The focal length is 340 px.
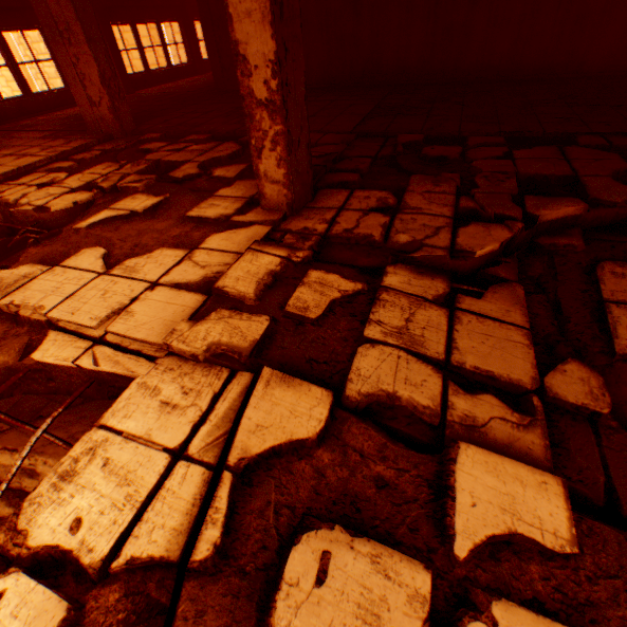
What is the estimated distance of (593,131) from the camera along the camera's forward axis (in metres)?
4.59

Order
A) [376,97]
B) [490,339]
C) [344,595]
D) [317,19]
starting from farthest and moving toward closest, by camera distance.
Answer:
[317,19]
[376,97]
[490,339]
[344,595]

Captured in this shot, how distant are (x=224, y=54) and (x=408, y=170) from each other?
878cm

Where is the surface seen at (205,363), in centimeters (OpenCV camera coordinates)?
(-66, 30, 205)

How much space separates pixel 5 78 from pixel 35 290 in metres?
72.4

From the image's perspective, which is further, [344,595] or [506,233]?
[506,233]

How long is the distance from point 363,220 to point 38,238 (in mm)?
3451

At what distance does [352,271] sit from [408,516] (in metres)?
1.80

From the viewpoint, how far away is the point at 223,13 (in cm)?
908

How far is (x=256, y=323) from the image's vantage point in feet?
7.23

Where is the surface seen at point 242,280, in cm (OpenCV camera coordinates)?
(-53, -25, 249)

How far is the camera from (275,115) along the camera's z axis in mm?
2908

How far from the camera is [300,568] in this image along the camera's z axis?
1261 millimetres

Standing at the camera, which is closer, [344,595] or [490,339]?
[344,595]

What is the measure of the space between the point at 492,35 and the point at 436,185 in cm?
684

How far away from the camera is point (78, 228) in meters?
3.61

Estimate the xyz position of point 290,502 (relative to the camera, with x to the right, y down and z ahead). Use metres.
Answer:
(-0.10, 0.81, 1.48)

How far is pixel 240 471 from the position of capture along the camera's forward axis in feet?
4.86

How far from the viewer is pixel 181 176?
468 cm

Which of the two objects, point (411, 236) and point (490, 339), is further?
point (411, 236)

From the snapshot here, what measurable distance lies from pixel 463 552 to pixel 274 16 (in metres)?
3.47

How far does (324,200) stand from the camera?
3753 millimetres

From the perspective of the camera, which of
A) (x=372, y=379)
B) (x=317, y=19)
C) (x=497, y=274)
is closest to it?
(x=372, y=379)
